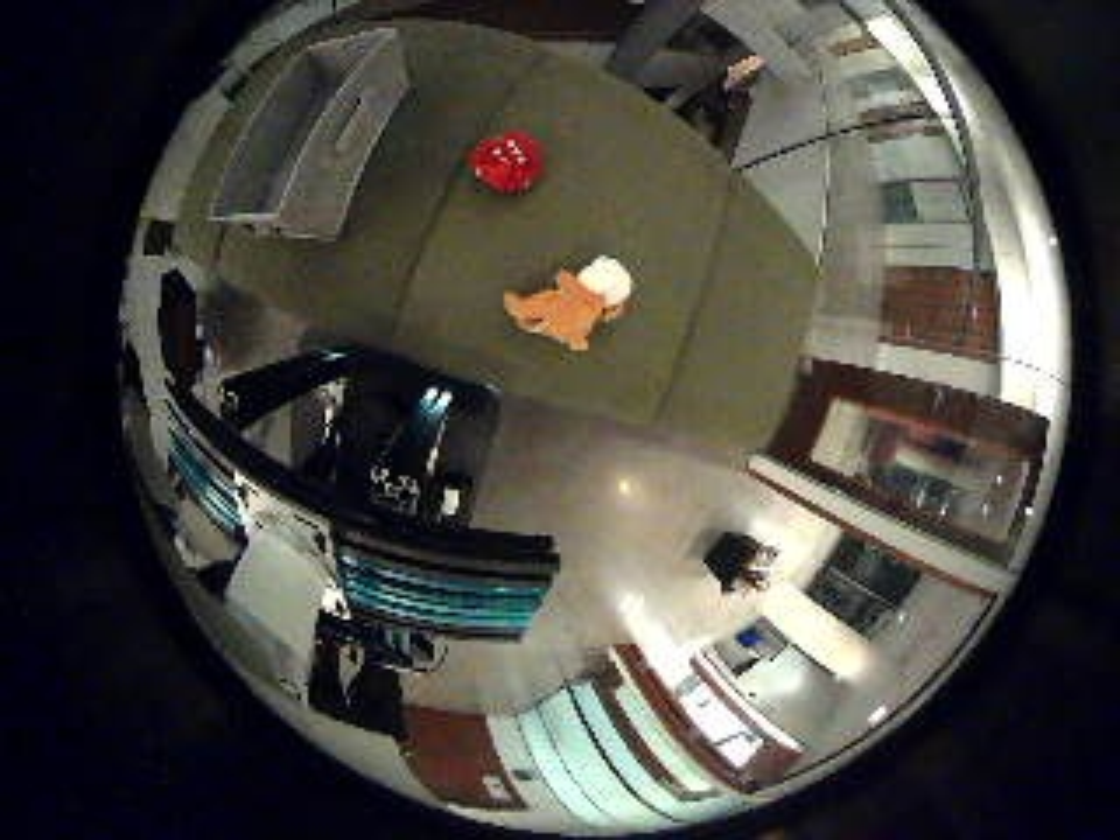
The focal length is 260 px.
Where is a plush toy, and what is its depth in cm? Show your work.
Location: (586, 299)
Edges: (526, 330), (632, 284)
Size in pixels = sqrt((632 - 526)**2 + (330 - 284)**2) = 116 px
Physical size ~ 19.0 cm
Distance = focal length * physical size / size in pixels = 260 * 19.0 / 116 = 42.6 cm
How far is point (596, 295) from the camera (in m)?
0.401
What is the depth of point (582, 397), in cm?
52.0
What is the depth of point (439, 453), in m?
0.528
